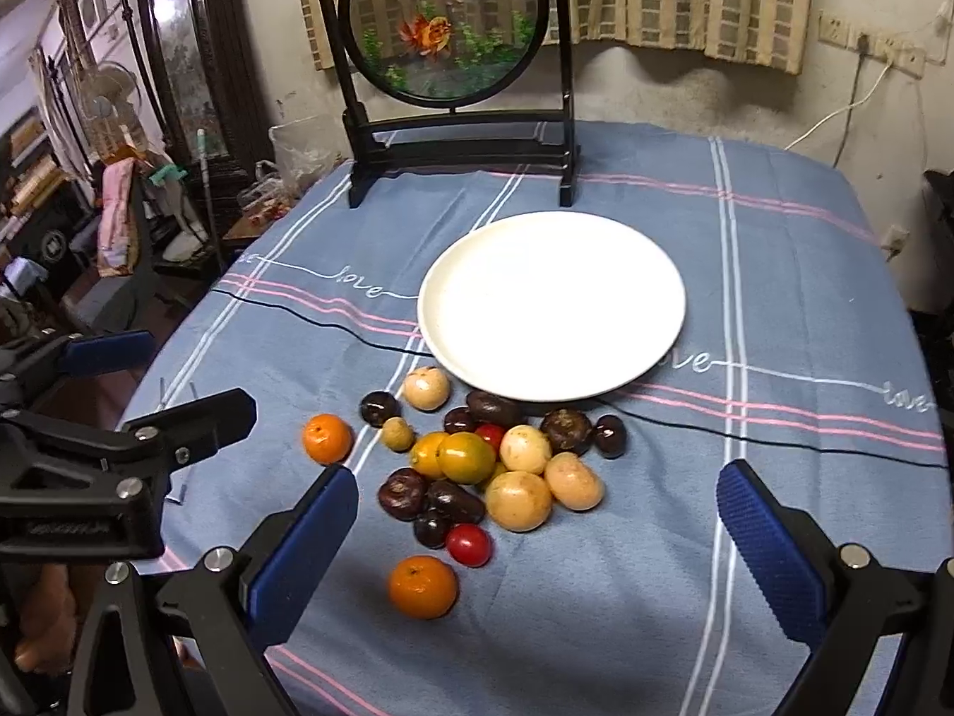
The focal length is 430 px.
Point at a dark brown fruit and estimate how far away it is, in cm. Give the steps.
Pixel: (609, 430)
Endpoints: (610, 415), (610, 459)
Size in pixels = 459 - 415 = 44 px
Actual size ~ 3.4 cm
Depth = focal length * actual size / size in pixels = 430 * 3.4 / 44 = 33.2 cm
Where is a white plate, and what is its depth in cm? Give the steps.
Pixel: (542, 305)
Endpoints: (418, 320), (684, 292)
Size in pixels = sqrt((684 - 418)**2 + (320 - 292)**2) = 267 px
Actual size ~ 25.8 cm
Depth = focal length * actual size / size in pixels = 430 * 25.8 / 267 = 41.6 cm
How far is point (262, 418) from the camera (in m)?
0.37
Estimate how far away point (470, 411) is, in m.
0.34
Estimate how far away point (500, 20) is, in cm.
45.0
